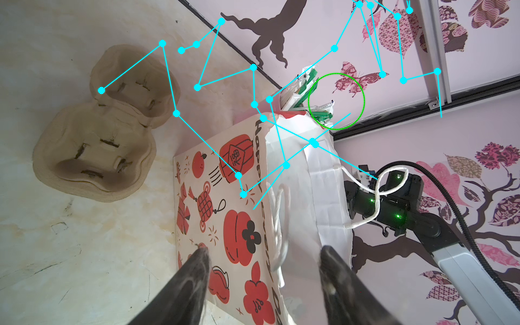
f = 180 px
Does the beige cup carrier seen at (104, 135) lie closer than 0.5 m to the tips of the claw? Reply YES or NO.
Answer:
YES.
